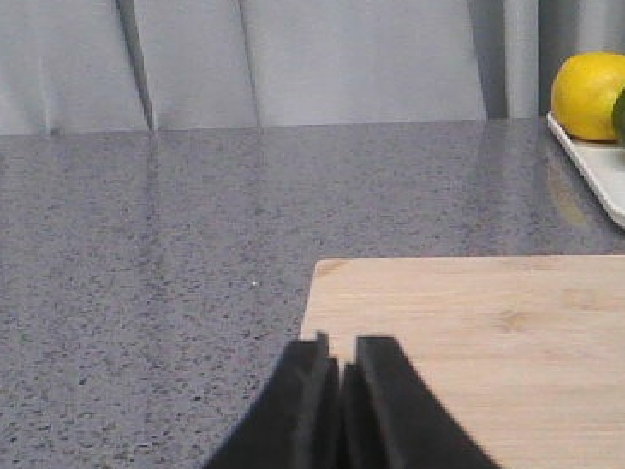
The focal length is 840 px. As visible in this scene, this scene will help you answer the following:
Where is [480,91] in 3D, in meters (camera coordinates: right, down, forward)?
(0.139, -0.118, 0.686)

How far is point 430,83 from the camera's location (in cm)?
68.3

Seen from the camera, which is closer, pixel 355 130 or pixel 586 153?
pixel 586 153

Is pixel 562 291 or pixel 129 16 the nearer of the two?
pixel 562 291

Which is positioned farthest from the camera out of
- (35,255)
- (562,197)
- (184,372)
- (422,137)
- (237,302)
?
(422,137)

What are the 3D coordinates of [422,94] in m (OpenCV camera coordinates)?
(0.091, -0.116, 0.688)

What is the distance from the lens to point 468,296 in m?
0.35

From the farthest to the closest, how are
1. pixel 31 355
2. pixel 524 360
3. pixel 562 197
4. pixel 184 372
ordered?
pixel 562 197 → pixel 31 355 → pixel 184 372 → pixel 524 360

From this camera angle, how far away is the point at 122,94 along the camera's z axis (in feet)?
2.28

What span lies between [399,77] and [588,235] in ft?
0.93

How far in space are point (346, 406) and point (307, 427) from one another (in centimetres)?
2.4

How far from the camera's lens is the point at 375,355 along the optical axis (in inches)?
4.52

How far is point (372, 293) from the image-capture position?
0.35m

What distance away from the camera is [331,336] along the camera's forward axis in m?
0.32

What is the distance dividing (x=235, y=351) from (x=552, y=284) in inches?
5.32

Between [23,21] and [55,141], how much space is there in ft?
0.32

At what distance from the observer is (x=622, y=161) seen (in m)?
0.55

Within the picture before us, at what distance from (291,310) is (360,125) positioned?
34.5cm

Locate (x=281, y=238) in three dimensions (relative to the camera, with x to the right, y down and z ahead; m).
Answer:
(-0.017, 0.002, 0.464)

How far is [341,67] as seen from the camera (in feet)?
2.25

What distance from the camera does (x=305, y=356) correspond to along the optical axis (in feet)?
0.38

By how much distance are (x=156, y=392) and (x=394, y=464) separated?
9.77 inches
